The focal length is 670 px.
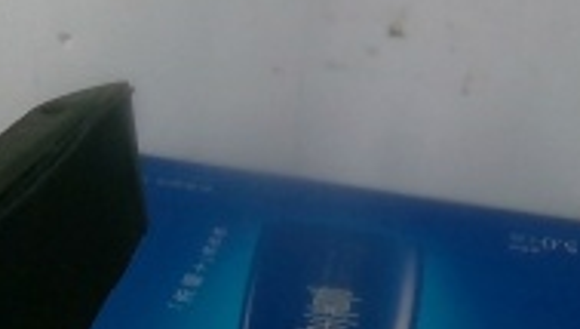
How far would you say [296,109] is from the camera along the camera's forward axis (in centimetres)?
31.8

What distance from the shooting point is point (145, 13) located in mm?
311

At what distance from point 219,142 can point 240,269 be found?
90mm

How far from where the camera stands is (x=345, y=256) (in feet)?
0.892

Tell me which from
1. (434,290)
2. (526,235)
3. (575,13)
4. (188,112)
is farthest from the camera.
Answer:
(188,112)

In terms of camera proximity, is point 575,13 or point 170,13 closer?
point 575,13

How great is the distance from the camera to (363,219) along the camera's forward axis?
0.300m

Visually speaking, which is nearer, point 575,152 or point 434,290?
point 434,290

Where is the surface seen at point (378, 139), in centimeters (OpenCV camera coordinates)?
(4.3, -1.2, 31.8)

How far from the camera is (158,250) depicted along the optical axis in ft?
0.874

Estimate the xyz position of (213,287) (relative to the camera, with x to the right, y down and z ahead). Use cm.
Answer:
(-2.6, 4.3, 24.8)

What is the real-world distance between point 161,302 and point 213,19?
132 mm

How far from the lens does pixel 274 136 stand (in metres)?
0.326

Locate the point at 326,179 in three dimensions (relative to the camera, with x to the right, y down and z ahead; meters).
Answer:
(0.019, 0.007, 0.331)

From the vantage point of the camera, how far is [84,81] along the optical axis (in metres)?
0.331

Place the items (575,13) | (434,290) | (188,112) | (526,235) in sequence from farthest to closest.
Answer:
(188,112) → (526,235) → (575,13) → (434,290)

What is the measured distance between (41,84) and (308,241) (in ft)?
0.510

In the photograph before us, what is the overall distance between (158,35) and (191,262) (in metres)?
0.113

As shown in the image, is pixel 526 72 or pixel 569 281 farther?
pixel 526 72

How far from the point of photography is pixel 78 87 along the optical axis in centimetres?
33.2

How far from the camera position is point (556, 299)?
0.259 meters

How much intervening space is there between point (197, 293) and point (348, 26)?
13.3 centimetres
